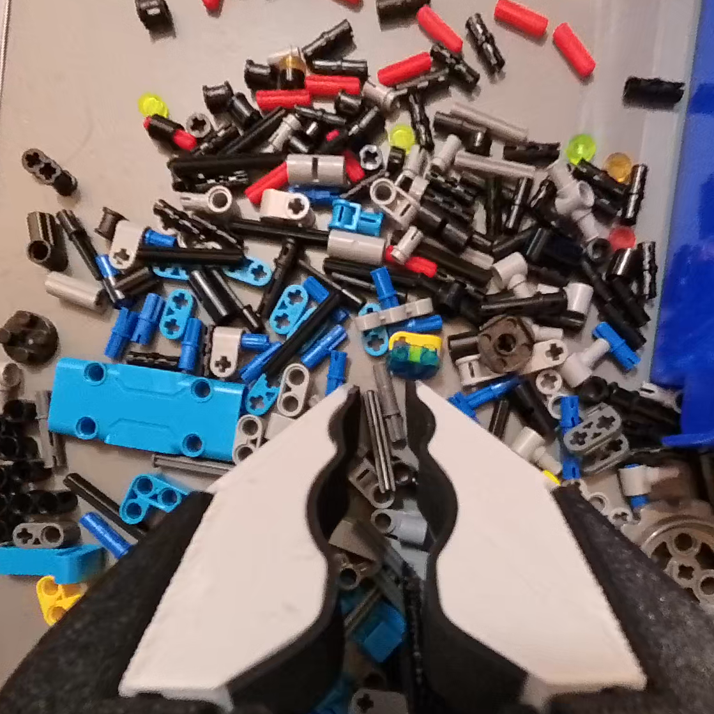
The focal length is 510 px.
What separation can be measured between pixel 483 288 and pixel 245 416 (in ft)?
0.261

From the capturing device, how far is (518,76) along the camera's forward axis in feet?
0.549

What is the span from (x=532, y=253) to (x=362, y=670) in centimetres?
13.0

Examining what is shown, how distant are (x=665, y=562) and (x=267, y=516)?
0.115 meters

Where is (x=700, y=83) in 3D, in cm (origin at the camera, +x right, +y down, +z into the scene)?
(9.6, -7.5, 15.2)

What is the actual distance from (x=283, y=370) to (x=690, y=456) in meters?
0.120

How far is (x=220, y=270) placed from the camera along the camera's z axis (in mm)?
162

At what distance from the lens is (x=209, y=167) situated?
0.539 ft

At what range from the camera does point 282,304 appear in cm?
16.1

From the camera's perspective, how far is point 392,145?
0.540ft

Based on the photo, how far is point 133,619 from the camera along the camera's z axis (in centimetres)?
6.8

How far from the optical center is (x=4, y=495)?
0.512 feet

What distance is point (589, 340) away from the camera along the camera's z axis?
0.499 feet

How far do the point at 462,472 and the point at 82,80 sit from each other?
0.171 metres

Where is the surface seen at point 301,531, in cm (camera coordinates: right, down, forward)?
(-0.9, 2.9, 8.2)

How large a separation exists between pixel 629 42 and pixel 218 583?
0.186m

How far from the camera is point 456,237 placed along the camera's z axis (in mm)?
151

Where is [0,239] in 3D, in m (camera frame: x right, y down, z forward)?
(-0.110, -0.034, 0.176)
